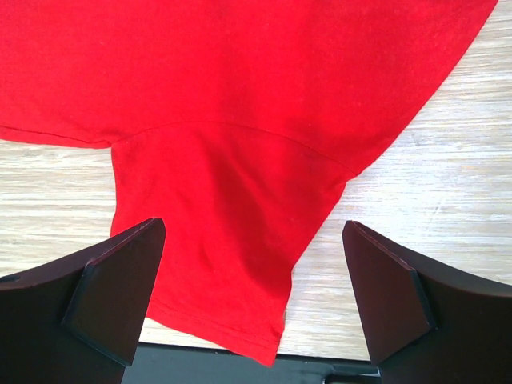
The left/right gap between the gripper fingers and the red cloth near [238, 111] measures 1.2 centimetres left.
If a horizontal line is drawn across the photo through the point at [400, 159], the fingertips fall below it.
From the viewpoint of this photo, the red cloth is 24.0 centimetres away.
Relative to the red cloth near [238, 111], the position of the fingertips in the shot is lower.
